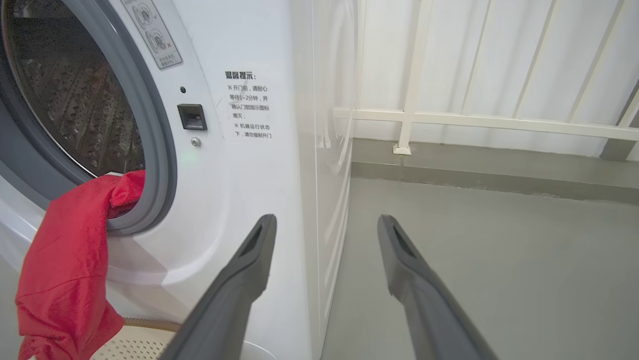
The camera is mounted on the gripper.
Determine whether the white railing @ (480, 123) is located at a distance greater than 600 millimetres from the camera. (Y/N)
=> Y
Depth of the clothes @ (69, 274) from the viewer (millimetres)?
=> 277 millimetres
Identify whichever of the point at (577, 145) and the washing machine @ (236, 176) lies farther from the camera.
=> the point at (577, 145)
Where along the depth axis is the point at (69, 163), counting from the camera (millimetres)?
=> 408 millimetres
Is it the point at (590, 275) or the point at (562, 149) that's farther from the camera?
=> the point at (562, 149)
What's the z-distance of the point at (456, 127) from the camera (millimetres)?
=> 1205 millimetres
